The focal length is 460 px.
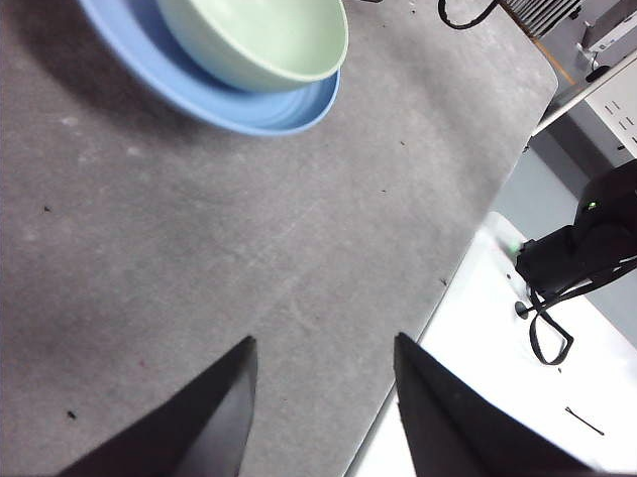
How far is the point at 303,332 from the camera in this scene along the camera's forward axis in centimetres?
34.0

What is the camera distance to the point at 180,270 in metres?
0.310

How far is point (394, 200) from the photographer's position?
456 mm

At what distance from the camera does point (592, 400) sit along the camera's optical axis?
0.483 metres

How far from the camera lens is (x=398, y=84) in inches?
21.61

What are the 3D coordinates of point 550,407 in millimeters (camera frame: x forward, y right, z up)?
(444, 226, -165)

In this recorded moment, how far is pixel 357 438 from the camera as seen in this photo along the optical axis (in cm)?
32.6

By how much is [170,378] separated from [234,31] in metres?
0.278

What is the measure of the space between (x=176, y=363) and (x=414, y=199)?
290 mm

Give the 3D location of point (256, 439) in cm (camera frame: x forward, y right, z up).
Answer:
(29.1, -3.9, -12.7)

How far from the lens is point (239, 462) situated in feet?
0.348

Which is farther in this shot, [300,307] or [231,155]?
[231,155]

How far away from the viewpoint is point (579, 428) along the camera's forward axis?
1.491 ft

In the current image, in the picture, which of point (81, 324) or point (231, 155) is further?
point (231, 155)

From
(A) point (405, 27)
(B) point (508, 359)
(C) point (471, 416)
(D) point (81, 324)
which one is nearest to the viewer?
(C) point (471, 416)

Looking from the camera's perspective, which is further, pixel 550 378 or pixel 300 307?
pixel 550 378

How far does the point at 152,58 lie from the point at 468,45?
21.26 inches

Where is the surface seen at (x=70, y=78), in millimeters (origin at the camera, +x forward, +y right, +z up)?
(328, -175, 113)

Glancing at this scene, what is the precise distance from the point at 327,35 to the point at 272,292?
209 millimetres

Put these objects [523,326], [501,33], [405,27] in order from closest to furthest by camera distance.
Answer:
1. [523,326]
2. [405,27]
3. [501,33]

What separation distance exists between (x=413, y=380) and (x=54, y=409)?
0.732ft

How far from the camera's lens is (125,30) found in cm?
31.2

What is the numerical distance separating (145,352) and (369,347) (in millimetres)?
170
